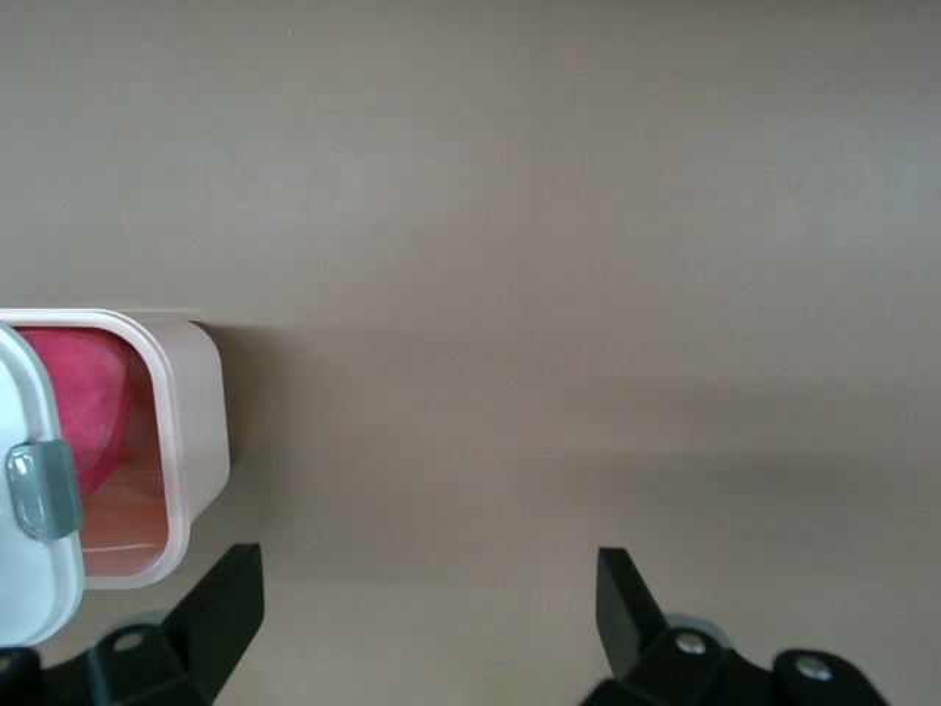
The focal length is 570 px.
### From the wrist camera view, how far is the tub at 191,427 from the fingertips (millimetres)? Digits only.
394

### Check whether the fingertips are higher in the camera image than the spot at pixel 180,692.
yes

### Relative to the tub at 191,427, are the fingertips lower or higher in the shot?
lower

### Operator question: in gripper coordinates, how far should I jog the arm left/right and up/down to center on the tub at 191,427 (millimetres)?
left by 227 / down by 39

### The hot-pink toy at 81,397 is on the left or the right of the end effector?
left

